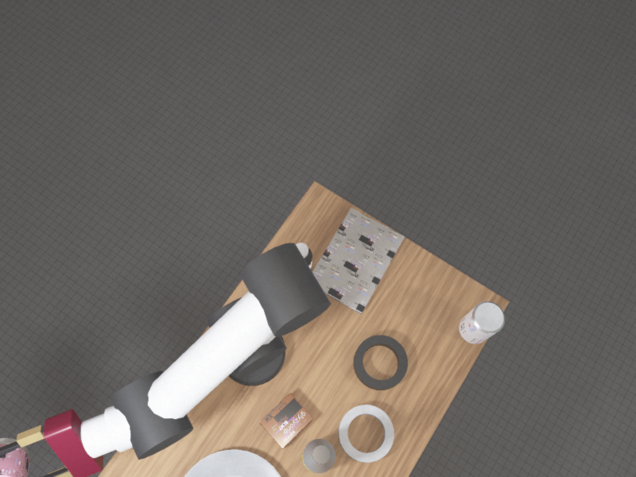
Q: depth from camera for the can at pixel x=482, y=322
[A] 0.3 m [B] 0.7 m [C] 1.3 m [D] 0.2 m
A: [C] 1.3 m
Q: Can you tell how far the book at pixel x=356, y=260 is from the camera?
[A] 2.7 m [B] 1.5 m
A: [B] 1.5 m
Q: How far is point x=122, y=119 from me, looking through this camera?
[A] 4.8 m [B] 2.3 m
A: [B] 2.3 m
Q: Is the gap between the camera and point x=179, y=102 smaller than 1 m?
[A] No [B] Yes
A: [A] No
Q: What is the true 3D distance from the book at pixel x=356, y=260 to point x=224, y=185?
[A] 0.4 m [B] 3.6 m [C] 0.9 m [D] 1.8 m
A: [C] 0.9 m
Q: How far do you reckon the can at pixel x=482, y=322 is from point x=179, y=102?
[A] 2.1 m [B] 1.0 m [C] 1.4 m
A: [C] 1.4 m
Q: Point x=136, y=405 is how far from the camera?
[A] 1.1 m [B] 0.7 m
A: [A] 1.1 m
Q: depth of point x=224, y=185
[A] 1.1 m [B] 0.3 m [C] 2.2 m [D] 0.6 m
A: [C] 2.2 m
